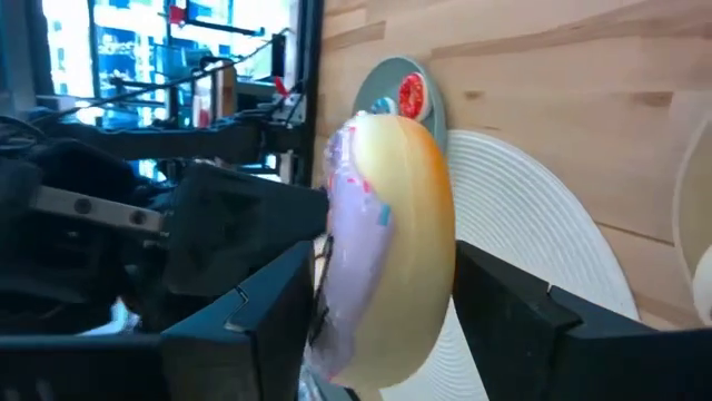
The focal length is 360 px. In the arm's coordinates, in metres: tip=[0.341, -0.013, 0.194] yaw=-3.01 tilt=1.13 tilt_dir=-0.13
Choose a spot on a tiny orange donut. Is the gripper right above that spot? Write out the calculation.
Tiny orange donut: pixel (414, 101)
Spot straight below the gripper: (703, 215)
Gap right in the picture ~ -0.226 m
Gap up in the picture ~ 0.087 m
Picture right, in the arm's axes = (cos(yaw), sin(yaw)) = (cos(-3.01), sin(-3.01)) = (-0.991, -0.131)
Picture up, in the arm's axes = (-sin(yaw), cos(yaw)) = (0.131, -0.991)
Move = gap right * picture right + gap up * picture up = -0.226 * (-0.991, -0.131) + 0.087 * (0.131, -0.991) = (0.235, -0.057) m
Target = tip + move = (0.341, -0.013) + (0.235, -0.057) = (0.576, -0.070) m
Length of the move = sqrt(0.235**2 + (-0.057)**2) = 0.242 m
Lined up (within 0.02 m)? 0.242 >= 0.02, so no
